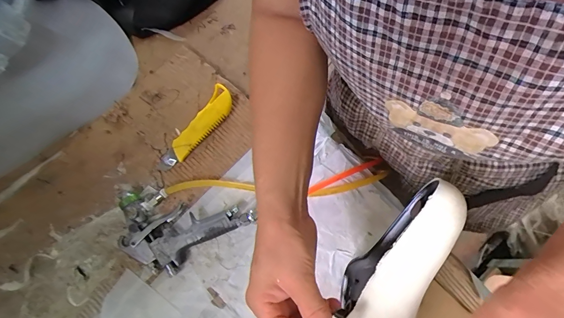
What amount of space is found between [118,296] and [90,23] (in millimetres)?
451

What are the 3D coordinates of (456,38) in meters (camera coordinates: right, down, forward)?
(0.103, -0.071, 0.185)

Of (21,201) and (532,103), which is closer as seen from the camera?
(532,103)

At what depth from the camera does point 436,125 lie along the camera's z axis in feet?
0.805

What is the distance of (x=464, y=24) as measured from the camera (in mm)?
177

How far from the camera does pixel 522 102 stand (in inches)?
7.35

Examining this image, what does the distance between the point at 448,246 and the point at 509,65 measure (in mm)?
170

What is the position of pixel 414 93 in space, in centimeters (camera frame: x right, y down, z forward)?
(9.6, -4.8, 22.9)

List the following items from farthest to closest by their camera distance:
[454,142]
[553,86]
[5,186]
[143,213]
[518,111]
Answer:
[5,186], [143,213], [454,142], [518,111], [553,86]

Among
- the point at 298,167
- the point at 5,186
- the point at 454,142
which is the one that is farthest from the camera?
the point at 5,186

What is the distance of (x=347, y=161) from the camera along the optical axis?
493 millimetres

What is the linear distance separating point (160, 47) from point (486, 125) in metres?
0.499

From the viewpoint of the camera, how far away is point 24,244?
45.6 centimetres

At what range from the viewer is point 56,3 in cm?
46.7

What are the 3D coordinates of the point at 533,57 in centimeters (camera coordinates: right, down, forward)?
(13.0, -5.3, 16.4)

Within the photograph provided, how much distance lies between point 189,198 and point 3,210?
269 mm

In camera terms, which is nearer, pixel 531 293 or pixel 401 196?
pixel 531 293

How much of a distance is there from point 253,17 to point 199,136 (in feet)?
0.723

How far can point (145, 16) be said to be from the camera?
55.3 cm

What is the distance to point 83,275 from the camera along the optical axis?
0.448 metres

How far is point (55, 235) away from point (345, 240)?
41.8 cm

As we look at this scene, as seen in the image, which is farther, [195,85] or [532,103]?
[195,85]

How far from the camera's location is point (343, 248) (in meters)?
0.448
